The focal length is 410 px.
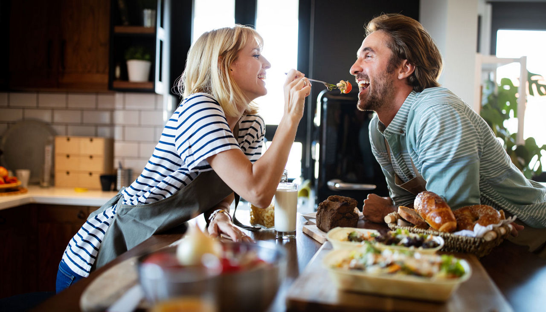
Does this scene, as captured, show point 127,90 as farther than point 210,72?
Yes

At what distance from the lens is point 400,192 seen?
175 cm

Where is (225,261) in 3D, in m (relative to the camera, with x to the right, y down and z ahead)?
(-0.07, 0.15, 0.59)

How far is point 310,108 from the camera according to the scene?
3320 mm

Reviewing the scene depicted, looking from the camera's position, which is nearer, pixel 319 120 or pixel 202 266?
pixel 202 266

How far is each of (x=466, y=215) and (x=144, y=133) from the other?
2487mm

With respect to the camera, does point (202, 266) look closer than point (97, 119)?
Yes

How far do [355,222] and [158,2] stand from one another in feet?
7.70

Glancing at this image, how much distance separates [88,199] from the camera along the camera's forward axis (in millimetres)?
2648

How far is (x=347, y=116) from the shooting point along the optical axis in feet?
9.05

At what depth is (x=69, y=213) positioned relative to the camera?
2670 mm

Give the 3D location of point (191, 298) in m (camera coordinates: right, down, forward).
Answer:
(-0.10, 0.18, 0.51)

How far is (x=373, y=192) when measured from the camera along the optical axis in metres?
2.81

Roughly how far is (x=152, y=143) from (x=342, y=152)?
1.41m

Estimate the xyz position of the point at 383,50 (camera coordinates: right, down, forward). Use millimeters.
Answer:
(489, -468, 1823)

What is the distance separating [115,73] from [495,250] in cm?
268

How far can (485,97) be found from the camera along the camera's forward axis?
3172 millimetres

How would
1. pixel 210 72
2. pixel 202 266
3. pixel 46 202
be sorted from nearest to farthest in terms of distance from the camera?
pixel 202 266 < pixel 210 72 < pixel 46 202

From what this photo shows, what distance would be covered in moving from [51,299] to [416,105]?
4.32 feet

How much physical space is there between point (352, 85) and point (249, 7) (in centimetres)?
119

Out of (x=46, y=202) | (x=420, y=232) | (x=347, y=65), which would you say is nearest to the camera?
(x=420, y=232)

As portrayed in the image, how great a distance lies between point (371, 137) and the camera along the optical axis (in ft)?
6.25

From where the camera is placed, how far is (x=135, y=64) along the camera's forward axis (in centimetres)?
291
